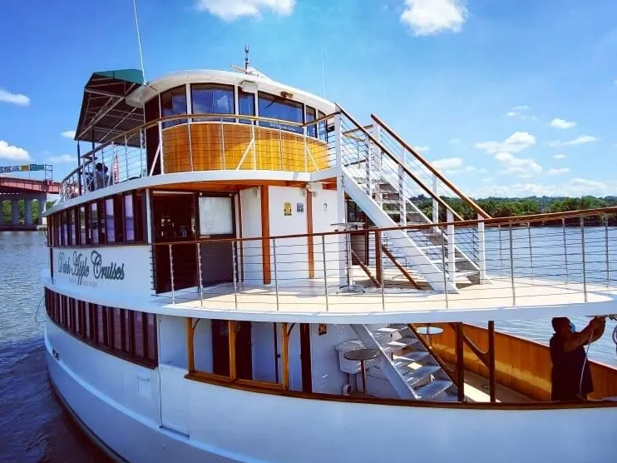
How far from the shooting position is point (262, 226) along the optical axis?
28.0 feet

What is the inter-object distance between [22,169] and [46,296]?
2704 inches

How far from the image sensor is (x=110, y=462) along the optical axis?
30.8ft

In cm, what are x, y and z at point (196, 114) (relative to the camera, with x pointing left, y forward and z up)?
(184, 750, 195)

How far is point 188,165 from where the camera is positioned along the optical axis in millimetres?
8379

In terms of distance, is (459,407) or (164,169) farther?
(164,169)

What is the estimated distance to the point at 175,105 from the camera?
8.94 m

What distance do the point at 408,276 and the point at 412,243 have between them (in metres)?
0.64

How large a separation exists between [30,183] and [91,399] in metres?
79.9

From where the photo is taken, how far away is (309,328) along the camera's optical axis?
6.99 m

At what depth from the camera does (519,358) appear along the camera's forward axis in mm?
8102

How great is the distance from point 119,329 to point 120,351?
44 centimetres

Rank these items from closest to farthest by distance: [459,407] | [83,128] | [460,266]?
[459,407]
[460,266]
[83,128]

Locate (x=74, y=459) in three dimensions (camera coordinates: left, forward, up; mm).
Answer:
(4887, 9932, -4773)

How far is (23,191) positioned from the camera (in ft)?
260

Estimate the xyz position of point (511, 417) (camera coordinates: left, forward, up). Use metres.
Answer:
(-2.18, 4.67, -1.99)

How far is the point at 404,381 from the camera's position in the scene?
6.59 metres

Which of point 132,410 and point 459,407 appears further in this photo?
point 132,410

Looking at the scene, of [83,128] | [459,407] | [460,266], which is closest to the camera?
[459,407]

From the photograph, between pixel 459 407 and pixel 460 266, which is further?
pixel 460 266

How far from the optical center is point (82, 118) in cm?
1178

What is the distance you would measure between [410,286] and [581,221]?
10.4 ft

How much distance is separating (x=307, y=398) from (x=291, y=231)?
3.76 meters
